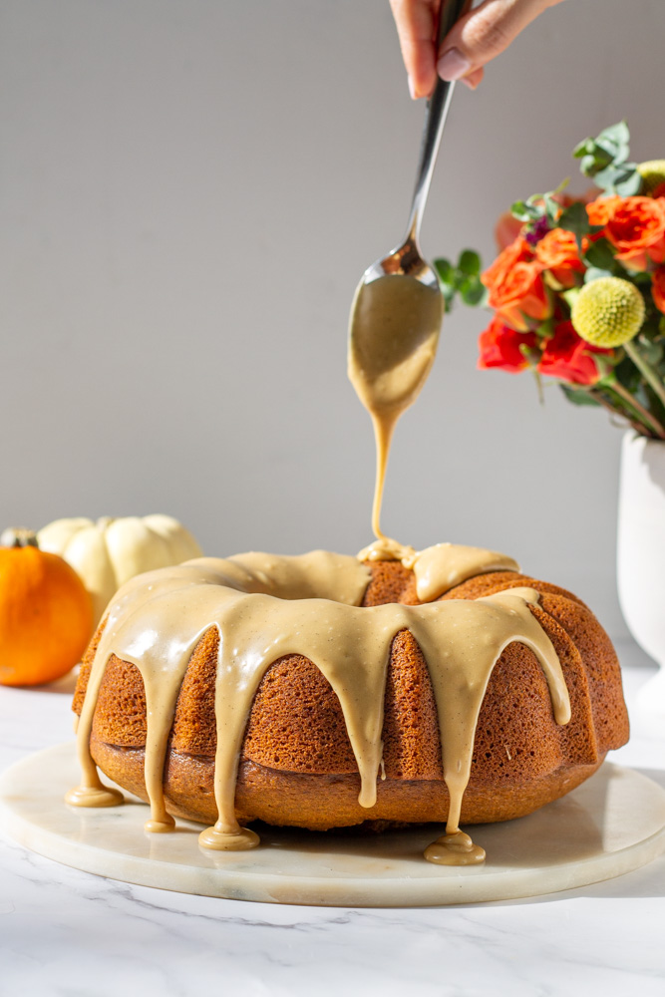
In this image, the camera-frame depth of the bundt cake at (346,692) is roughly 63 cm.
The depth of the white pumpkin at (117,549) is 102 cm.
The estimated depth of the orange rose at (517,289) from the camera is 86 cm.
